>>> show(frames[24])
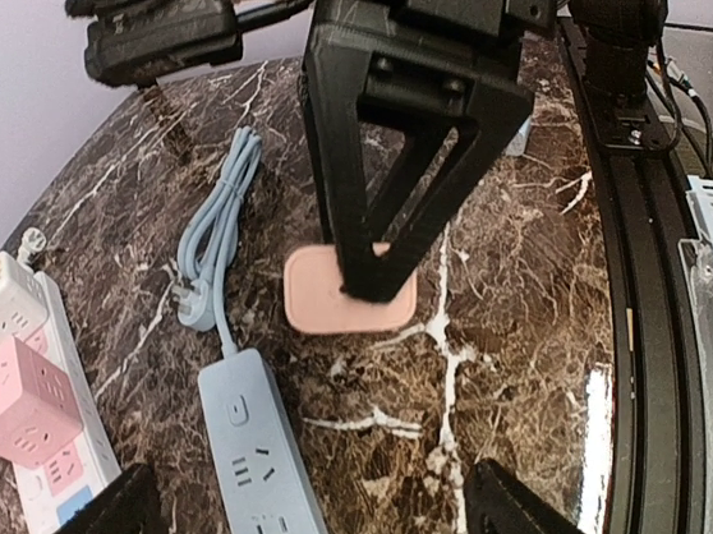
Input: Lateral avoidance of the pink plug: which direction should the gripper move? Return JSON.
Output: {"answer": "right"}
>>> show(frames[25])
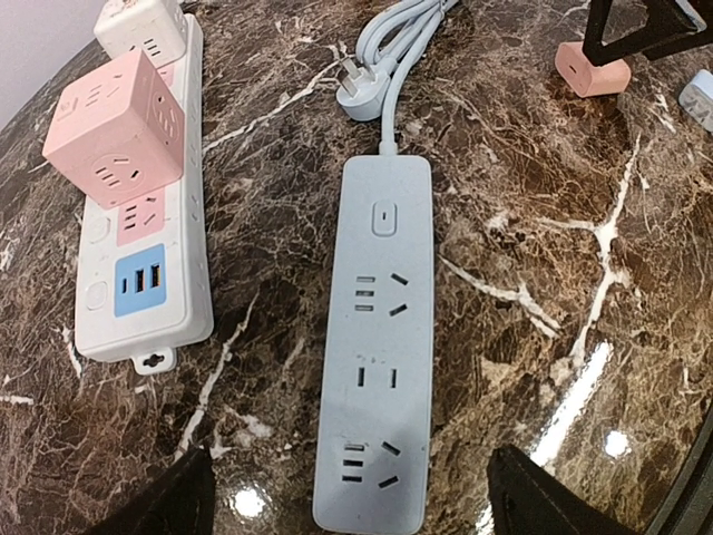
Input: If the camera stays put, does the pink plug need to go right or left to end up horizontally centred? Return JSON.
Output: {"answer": "right"}
